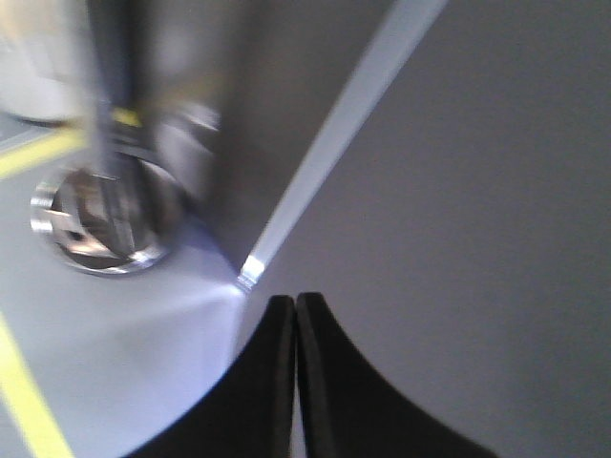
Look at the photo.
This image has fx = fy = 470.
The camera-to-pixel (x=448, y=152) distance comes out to 41.2 centimeters.
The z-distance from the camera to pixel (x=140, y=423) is 98.8 centimeters.
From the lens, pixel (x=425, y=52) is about 40.5 centimeters away.
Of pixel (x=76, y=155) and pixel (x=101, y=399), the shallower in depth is pixel (x=101, y=399).
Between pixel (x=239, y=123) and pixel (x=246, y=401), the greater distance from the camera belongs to pixel (x=239, y=123).
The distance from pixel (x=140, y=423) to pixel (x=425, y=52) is 92.5 centimeters.
